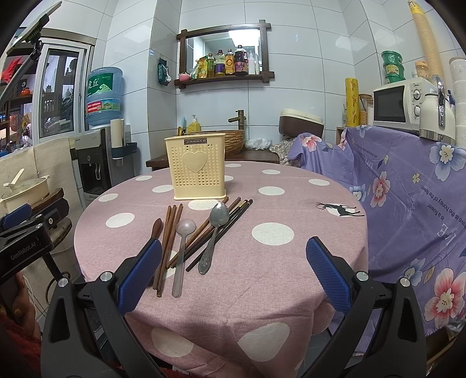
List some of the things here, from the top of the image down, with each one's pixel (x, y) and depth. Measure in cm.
- wall mirror: [195, 45], 112.2 cm
- blue water jug: [104, 89], 74.9 cm
- yellow soap bottle: [194, 126], 128.5 cm
- brown wicker basket: [234, 140], 99.2 cm
- cream plastic utensil holder: [196, 162], 40.3 cm
- black chopstick: [236, 214], 35.0 cm
- metal spoon: [219, 215], 31.1 cm
- metal spoon: [185, 227], 29.1 cm
- black chopstick: [196, 245], 25.9 cm
- wooden chopstick: [169, 246], 24.9 cm
- wooden chopstick: [189, 251], 24.2 cm
- wooden chopstick: [166, 253], 23.4 cm

